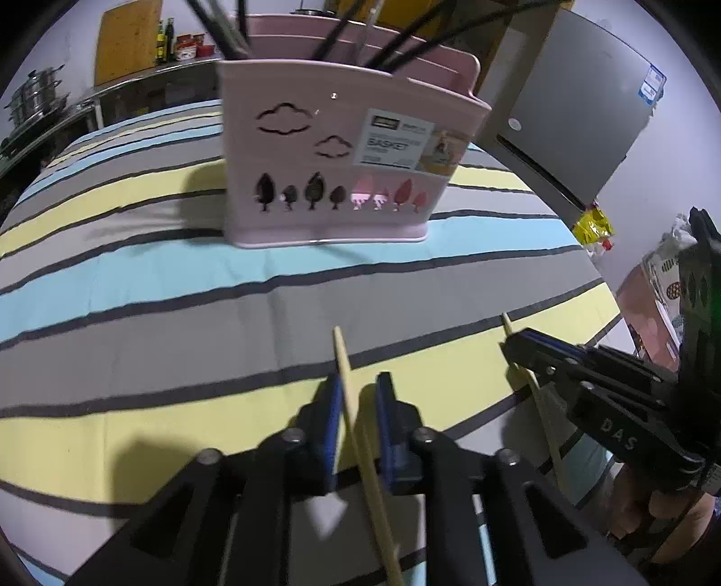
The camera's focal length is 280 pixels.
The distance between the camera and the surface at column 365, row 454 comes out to 109mm.
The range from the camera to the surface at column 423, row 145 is 130mm.
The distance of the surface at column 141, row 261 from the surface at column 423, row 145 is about 180mm.
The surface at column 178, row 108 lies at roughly 306mm from the camera.
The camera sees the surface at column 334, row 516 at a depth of 92mm.
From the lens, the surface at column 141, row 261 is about 131mm away.
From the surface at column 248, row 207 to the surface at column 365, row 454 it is 140mm.
